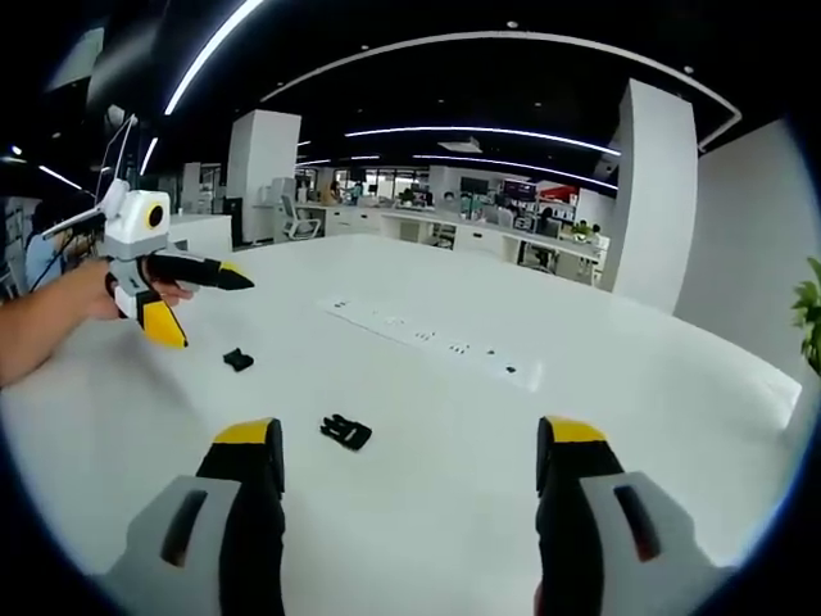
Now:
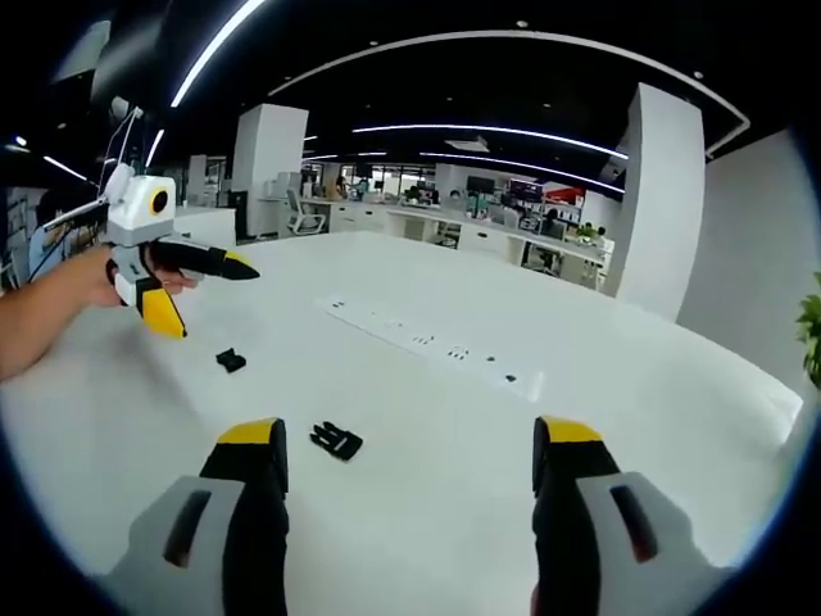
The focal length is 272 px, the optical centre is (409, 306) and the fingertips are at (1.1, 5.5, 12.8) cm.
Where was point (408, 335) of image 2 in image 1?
[410, 332]
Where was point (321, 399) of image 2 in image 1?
[327, 394]
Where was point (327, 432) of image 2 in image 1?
[336, 424]
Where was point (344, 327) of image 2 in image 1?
[346, 326]
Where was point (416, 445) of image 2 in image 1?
[421, 435]
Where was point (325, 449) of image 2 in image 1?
[335, 440]
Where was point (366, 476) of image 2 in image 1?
[372, 468]
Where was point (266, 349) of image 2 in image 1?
[270, 350]
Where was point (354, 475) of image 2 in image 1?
[361, 467]
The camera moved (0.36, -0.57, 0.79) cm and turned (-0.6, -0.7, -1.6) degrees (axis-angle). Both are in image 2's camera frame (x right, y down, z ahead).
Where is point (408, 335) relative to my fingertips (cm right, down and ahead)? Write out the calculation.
Same point in image 1: (410, 332)
Lens distortion: small
Corrected for the turn = (410, 332) rotated by (0.6, 0.7, 1.6) degrees = (413, 329)
Parallax in y = 329 − 335 = -6 px, too small to triangulate
Depth ≈ 29.5 cm
Right of the camera = (x − centre x) × depth / focal length = (408 − 409) × 29.5 / 272 = -0.1 cm
Down from the camera = (y − centre y) × depth / focal length = (335 − 306) × 29.5 / 272 = 3.1 cm
Offset = (right, down, depth) − fingertips = (-0.1, 3.1, 29.5) − (1.1, 5.5, 12.8) = (-1.2, -2.4, 16.7) cm
Between the fingers? no
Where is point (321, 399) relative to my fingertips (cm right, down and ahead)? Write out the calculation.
Same point in image 1: (327, 394)
Lens distortion: too large to triangulate
Depth ≈ 18.8 cm
Right of the camera ≈ -6.6 cm
Down from the camera ≈ 7.0 cm
Offset = (right, down, depth) − fingertips = (-6.6, 7.0, 18.8) − (1.1, 5.5, 12.8) = (-7.7, 1.5, 6.0) cm
Between the fingers? no
